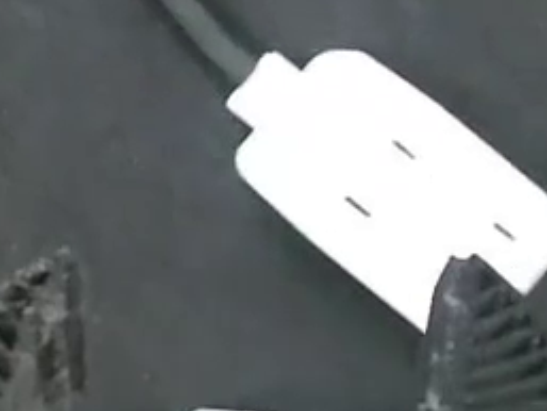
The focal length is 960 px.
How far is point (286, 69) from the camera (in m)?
0.161
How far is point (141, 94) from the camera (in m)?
0.171
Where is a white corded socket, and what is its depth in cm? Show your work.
Pixel: (356, 156)
Edges: (330, 254), (447, 113)
Apparent size = √((447 − 330)² + (254 − 113)²) = 183 px
Physical size ≈ 3.0 cm
Distance from the camera = focal length × physical size / apparent size = 960 × 3.0 / 183 = 15.7 cm
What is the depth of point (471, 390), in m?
0.102
